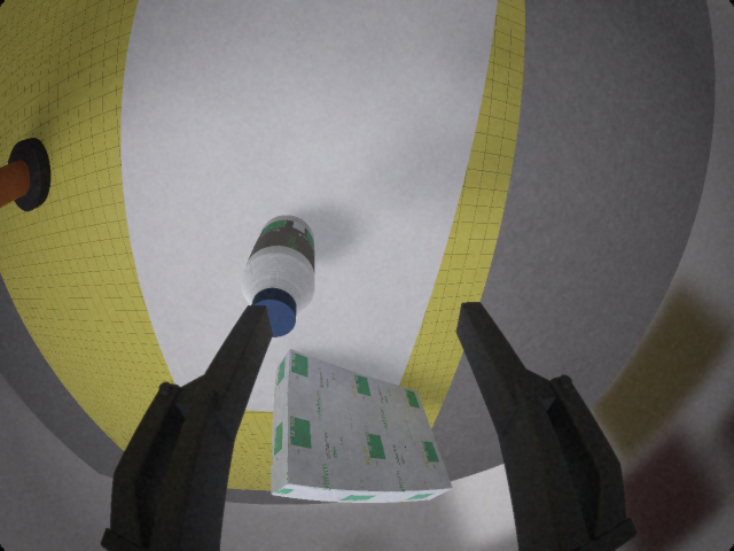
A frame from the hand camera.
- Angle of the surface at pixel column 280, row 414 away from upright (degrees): 0 degrees
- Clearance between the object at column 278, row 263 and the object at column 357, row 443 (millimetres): 116mm
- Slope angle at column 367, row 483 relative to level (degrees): 90 degrees
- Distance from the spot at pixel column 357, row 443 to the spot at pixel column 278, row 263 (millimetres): 220mm
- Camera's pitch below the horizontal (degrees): 58 degrees
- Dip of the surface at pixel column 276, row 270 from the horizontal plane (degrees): 58 degrees
